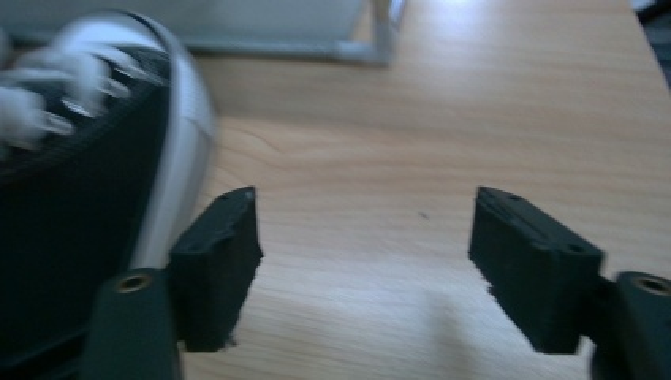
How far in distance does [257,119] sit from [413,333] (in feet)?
0.451

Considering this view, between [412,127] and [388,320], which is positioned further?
[412,127]

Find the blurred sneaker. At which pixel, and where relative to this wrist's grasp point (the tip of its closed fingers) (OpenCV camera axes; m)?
(78, 159), offset (-0.113, -0.019, 0.026)

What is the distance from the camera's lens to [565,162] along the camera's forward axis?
0.516 feet

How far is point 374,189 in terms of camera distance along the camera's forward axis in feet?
0.526

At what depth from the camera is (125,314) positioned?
2.22 inches

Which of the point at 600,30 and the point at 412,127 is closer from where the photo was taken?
the point at 412,127

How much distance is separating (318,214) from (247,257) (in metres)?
0.071

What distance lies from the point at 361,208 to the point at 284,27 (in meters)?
0.159

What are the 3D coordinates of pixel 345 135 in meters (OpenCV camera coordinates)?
(0.006, -0.029, 0.181)

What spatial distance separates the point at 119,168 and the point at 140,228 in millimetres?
27

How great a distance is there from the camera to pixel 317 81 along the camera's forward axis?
209mm

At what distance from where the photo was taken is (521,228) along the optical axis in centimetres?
7.4

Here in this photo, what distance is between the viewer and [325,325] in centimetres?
12.8

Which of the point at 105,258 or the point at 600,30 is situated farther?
the point at 600,30

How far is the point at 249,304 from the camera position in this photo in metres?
0.135

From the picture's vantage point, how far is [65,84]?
13.9 cm

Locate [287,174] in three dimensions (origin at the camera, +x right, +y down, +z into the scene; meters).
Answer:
(-0.024, -0.007, 0.171)
